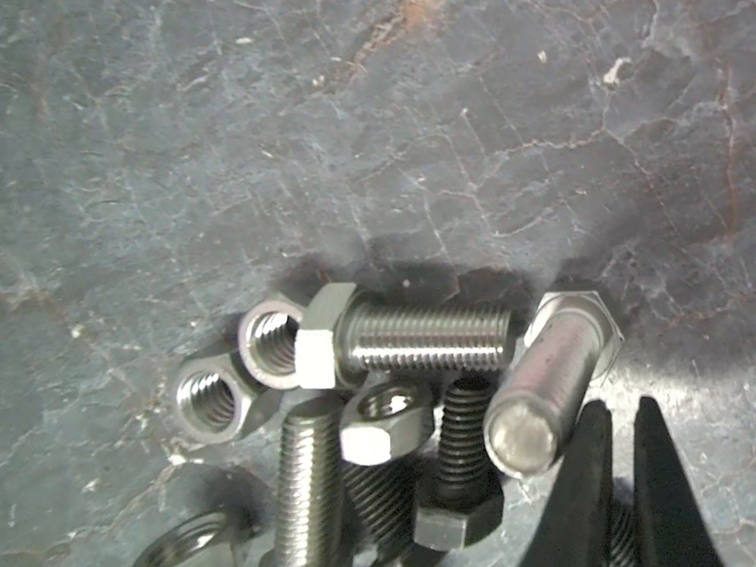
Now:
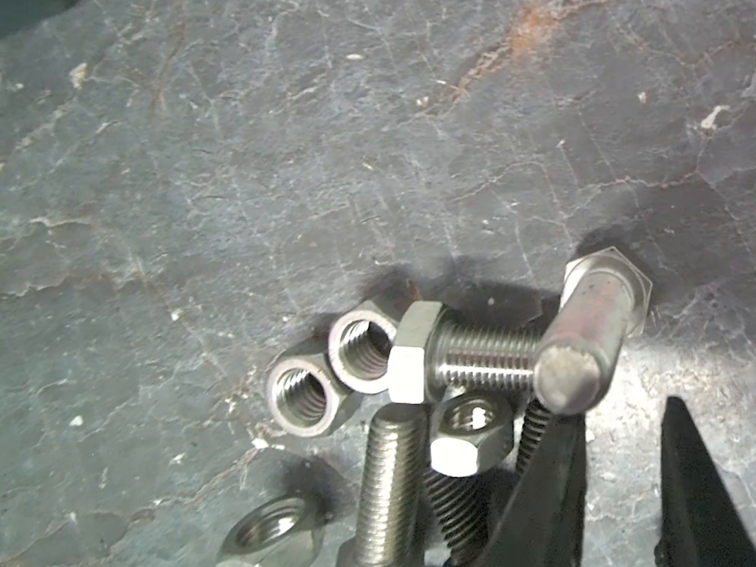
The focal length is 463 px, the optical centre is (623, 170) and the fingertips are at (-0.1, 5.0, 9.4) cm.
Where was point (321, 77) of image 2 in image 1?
[210, 65]
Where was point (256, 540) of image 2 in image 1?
[171, 560]
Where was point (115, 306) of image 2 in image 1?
[11, 328]
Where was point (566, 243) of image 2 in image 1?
[478, 215]
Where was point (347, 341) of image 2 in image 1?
[259, 337]
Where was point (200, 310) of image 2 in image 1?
[102, 324]
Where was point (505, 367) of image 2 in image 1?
[422, 346]
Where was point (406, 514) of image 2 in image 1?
[328, 514]
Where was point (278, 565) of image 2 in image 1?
out of view
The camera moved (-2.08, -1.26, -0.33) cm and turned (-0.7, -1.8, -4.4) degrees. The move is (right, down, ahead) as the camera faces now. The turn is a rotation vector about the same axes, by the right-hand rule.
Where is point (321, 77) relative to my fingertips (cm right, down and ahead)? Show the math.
Match in image 1: (210, 65)
Lens distortion: small
Corrected for the turn = (210, 65) rotated by (0.7, 1.8, 4.4) degrees = (243, 32)
Disparity in x = 243 - 321 = -78 px
Pixels from centre = 243 - 623 = -380 px
Depth = (focal length * move right - pixels from centre * move ahead) / disparity = (463 * (-2.08) - (-380) * (-0.33)) / (-78) = (-963.04 - 125.4) / (-78) = -1088.44 / (-78) = 14.0 cm
Right of the camera ~ -9.1 cm
Down from the camera ~ -2.6 cm
From the fingertips = (right, down, depth) - fingertips = (-9.1, -2.6, 14.0) - (-0.1, 5.0, 9.4) = (-9.0, -7.6, 4.6) cm
Between the fingers? no
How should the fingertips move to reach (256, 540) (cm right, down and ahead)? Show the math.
Match in image 1: (171, 560)
Lens distortion: small
Corrected for the turn = (171, 560) rotated by (0.7, 1.8, 4.4) degrees = (176, 505)
Disparity in x = 176 - 256 = -80 px
Pixels from centre = 176 - 623 = -447 px
Depth = (focal length * move right - pixels from centre * move ahead) / disparity = (463 * (-2.08) - (-447) * (-0.33)) / (-80) = (-963.04 - 147.51) / (-80) = -1110.55 / (-80) = 13.9 cm
Right of the camera ~ -11.0 cm
Down from the camera ~ 10.5 cm
From the fingertips = (right, down, depth) - fingertips = (-11.0, 10.5, 13.9) - (-0.1, 5.0, 9.4) = (-10.9, 5.5, 4.5) cm
Between the fingers? no
